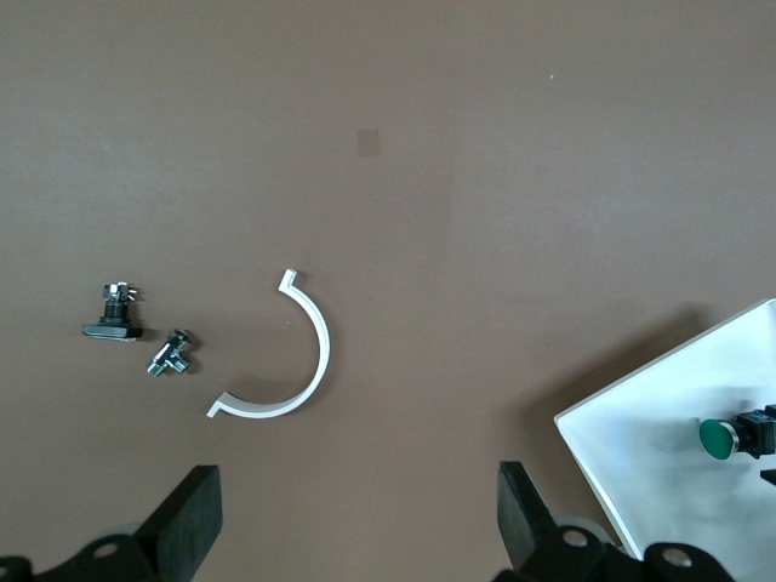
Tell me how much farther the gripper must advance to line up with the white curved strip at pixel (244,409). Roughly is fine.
0.38 m
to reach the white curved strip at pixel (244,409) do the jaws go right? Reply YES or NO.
NO
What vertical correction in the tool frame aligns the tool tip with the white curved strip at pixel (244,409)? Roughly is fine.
0.10 m down
